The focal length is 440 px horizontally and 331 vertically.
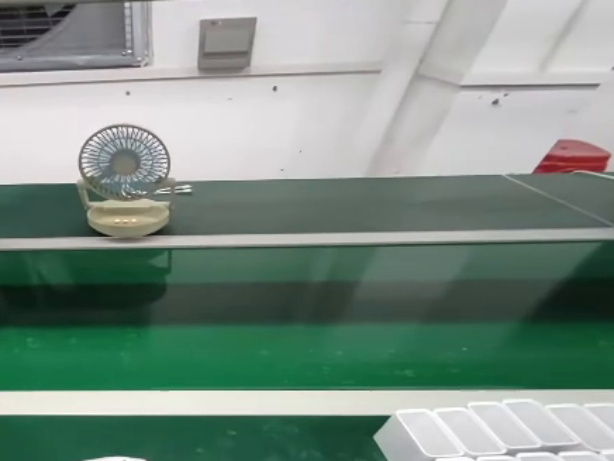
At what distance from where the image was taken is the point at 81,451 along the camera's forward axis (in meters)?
0.321

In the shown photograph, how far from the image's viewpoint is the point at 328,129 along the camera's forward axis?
2.452 meters

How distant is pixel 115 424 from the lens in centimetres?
36.2

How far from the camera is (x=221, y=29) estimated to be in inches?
78.68

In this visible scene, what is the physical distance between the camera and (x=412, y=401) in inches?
16.82

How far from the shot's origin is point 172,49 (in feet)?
6.580

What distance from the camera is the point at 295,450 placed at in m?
0.383

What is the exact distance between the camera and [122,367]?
1.471ft
